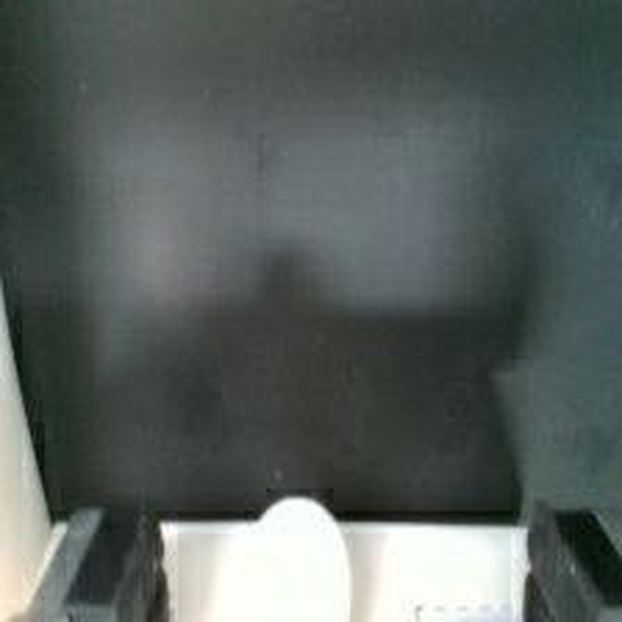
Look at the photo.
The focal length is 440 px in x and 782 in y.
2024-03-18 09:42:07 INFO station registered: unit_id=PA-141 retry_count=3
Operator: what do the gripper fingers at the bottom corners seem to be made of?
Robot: they look like dark plastic or rubber, but it's hard to be sure from this blurry view.
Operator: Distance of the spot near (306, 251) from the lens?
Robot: 8.7 centimeters
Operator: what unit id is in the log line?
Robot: the unit id is PA-141.
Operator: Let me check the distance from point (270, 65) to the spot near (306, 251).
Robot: 2.1 centimeters
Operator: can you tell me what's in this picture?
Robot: a blurry view of a large dark, slightly shiny surface with a soft shadow or reflection on it, plus a white rounded shape on a pale strip between two dark gripper fingers at the bottom.
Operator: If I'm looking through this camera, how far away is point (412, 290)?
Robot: 9.1 centimeters
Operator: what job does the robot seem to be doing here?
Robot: can't really tell, maybe reaching for the white rounded thing
